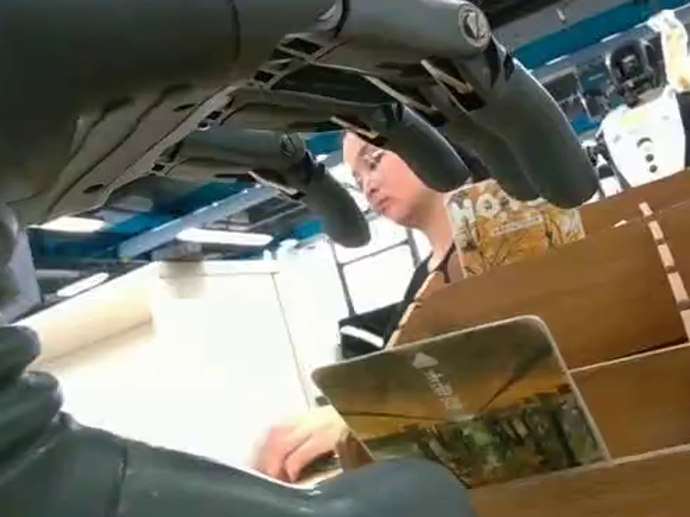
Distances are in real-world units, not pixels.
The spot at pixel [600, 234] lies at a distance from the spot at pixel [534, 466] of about eleven centimetres.
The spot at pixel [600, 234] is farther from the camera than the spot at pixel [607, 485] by nine centimetres.
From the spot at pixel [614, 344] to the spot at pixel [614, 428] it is eight centimetres.
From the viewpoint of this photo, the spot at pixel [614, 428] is twelve centimetres away.
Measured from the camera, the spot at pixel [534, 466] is eleven centimetres away.
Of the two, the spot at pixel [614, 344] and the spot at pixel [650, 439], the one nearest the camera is the spot at pixel [650, 439].
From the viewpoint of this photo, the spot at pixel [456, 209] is twenty-two centimetres away.
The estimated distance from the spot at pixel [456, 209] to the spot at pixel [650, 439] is twelve centimetres.
